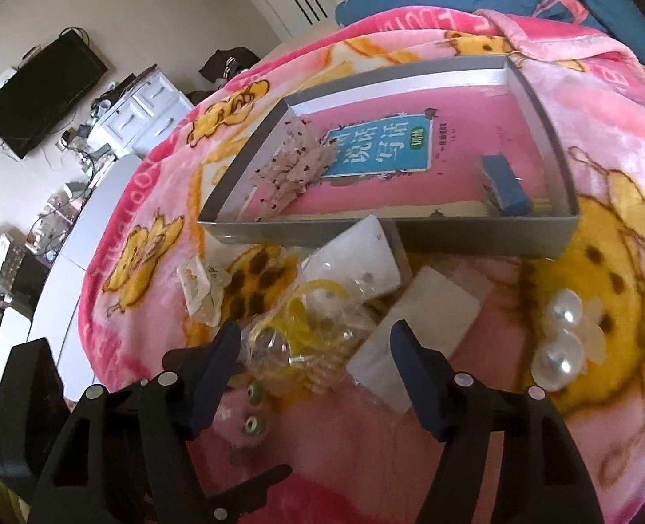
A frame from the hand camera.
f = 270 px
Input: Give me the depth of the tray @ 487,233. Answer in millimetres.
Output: Approximately 125 mm.
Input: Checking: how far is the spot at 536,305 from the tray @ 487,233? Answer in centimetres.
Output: Approximately 5.0 cm.
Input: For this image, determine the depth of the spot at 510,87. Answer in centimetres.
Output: Approximately 19.1 cm.
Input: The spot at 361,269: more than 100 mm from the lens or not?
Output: Yes.
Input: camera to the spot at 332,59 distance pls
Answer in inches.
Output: Approximately 16.7 in.
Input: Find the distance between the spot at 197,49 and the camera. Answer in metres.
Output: Approximately 1.602 m.
